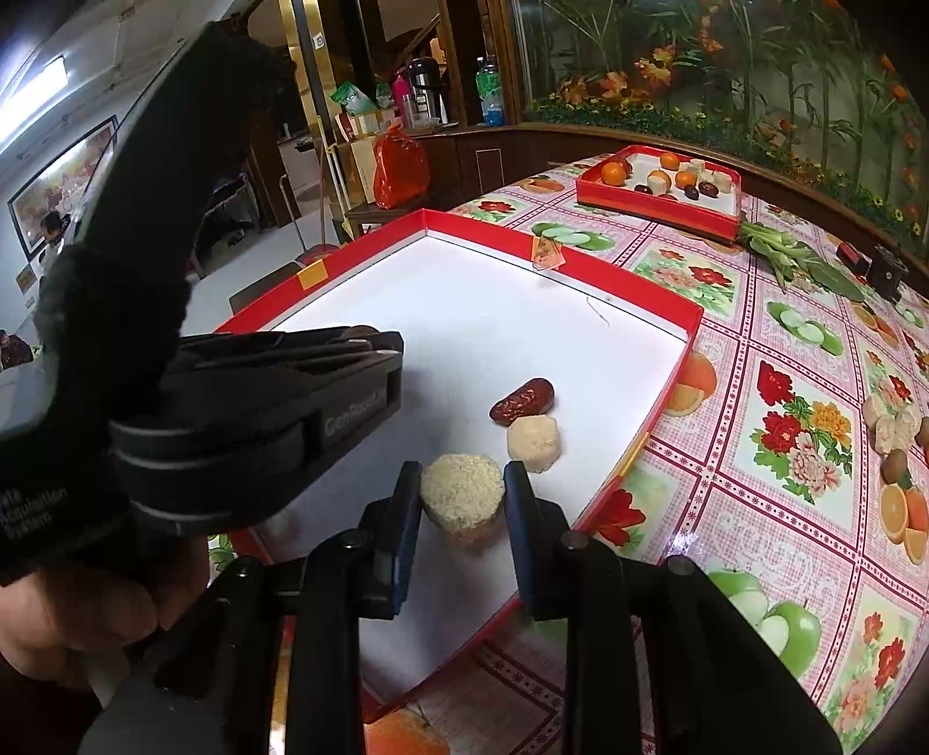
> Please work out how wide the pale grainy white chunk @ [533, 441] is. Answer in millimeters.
23 mm
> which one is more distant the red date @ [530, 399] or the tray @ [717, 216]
The tray
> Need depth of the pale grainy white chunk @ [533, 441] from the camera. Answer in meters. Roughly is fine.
0.15 m
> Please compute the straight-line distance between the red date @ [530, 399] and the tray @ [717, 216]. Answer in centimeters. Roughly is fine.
32 cm
